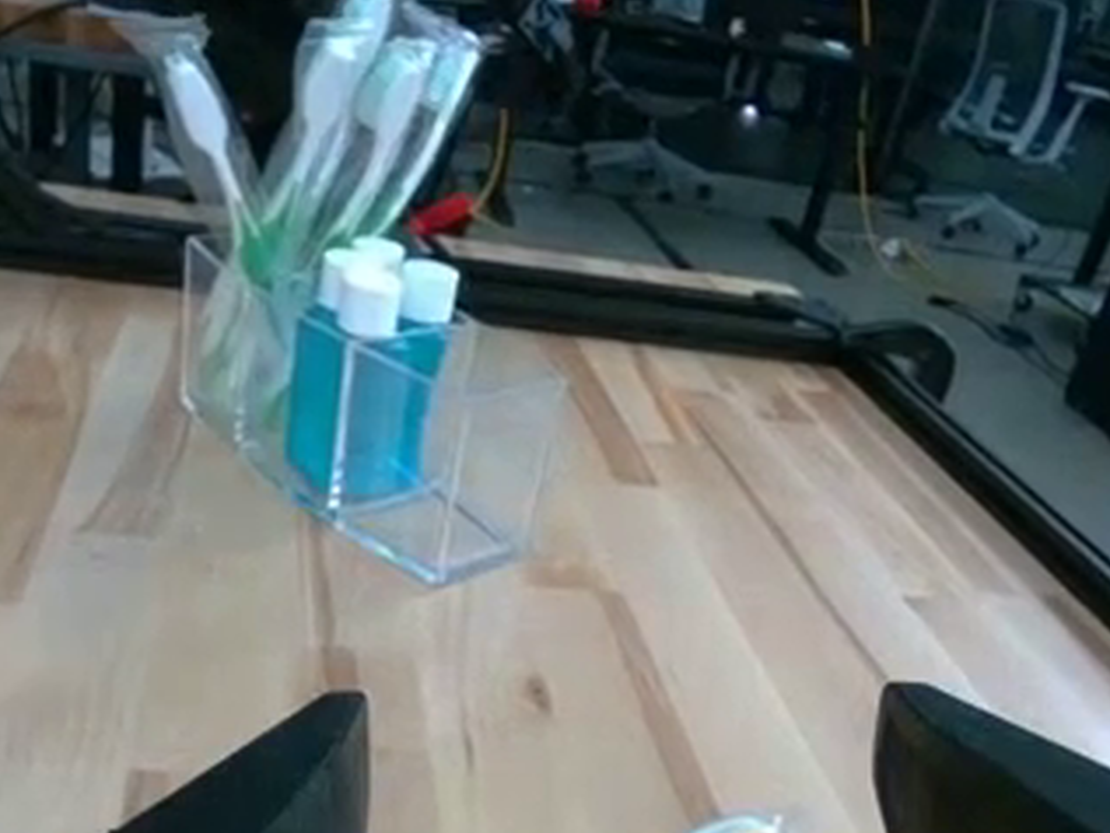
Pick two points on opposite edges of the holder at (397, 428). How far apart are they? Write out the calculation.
Physical size ≈ 17.5 cm
Opposite edges: (182, 371), (544, 478)
Apparent size = √((544 − 182)² + (478 − 371)²) = 377 px
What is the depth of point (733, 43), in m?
4.038
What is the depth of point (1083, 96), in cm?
486.0
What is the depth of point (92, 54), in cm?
149.3
